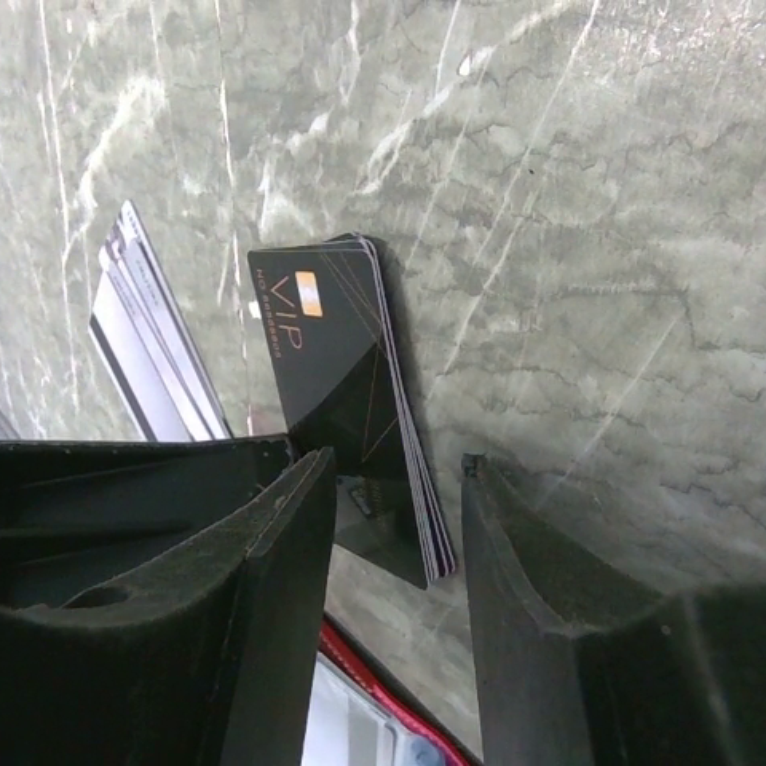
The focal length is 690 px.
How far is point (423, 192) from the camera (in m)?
0.137
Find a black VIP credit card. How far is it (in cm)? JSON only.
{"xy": [318, 280], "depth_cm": 16.4}
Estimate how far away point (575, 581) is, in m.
0.079
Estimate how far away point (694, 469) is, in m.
0.113
